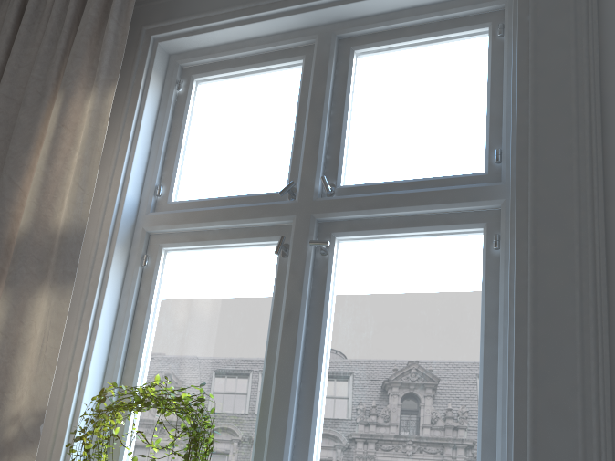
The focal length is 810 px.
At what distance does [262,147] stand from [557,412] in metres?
1.10

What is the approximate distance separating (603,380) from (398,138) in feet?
2.71

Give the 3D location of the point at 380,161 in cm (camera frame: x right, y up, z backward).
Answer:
(19, 18, -209)

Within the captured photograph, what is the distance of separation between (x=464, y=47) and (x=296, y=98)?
1.57ft

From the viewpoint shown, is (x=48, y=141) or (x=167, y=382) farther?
(x=48, y=141)

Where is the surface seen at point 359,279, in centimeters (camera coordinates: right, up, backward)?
(13, -12, -198)

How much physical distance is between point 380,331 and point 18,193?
0.98m

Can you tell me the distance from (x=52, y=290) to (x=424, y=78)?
109 centimetres

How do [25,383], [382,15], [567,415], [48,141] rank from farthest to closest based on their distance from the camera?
[382,15] > [48,141] > [25,383] > [567,415]

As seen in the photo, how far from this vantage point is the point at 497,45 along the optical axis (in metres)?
2.06

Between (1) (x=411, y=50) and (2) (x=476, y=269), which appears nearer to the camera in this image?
(2) (x=476, y=269)

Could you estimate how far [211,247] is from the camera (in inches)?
86.6

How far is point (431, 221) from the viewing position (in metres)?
1.94

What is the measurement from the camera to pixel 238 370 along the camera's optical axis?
201 centimetres

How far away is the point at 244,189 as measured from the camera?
2.23m

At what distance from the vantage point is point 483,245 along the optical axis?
1.87m

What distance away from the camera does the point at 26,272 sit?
1.93 meters

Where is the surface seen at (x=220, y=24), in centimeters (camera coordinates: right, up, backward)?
(-25, 60, -234)

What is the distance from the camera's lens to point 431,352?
6.02 feet

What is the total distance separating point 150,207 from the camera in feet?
7.49

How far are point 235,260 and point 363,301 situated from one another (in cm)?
39

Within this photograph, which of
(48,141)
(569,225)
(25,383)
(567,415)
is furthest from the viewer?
(48,141)
